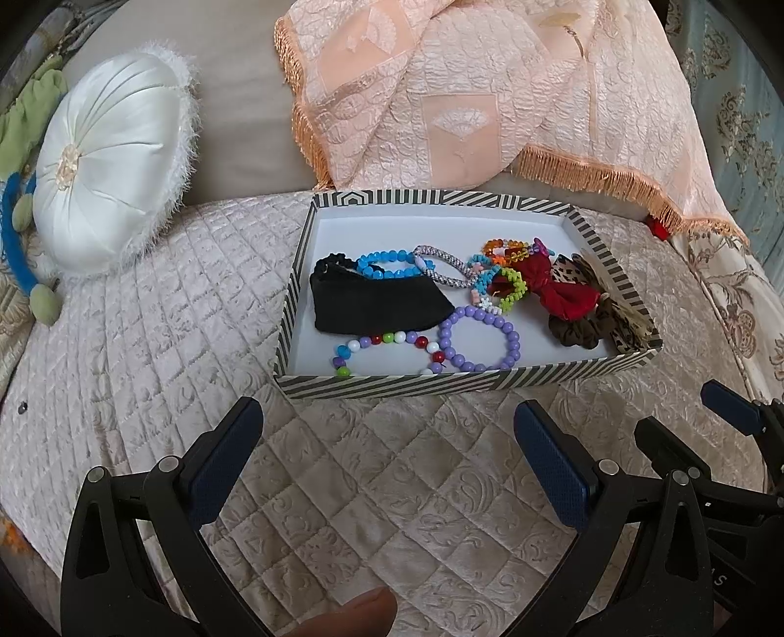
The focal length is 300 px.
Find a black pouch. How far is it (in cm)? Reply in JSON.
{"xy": [352, 304], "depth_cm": 21.5}
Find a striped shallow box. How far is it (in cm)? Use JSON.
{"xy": [553, 372], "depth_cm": 19.5}
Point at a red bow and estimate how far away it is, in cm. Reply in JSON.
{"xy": [567, 302], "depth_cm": 22.4}
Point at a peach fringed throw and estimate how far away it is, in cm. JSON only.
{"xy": [412, 93], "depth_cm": 31.5}
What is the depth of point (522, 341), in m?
0.239
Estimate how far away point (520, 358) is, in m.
0.229
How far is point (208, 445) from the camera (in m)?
0.069
